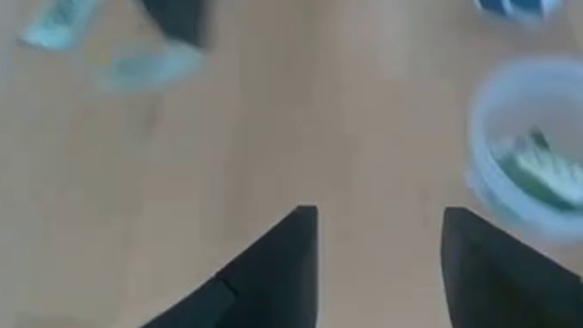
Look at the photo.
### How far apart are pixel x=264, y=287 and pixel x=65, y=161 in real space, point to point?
28 cm.

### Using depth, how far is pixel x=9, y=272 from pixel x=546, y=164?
30 cm.

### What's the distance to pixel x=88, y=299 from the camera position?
28 cm.

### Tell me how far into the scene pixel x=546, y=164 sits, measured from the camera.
32 cm.

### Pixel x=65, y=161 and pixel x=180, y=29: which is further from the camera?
Pixel x=65, y=161.

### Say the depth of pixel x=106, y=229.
30 cm.

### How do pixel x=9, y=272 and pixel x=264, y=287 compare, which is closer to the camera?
Pixel x=264, y=287.

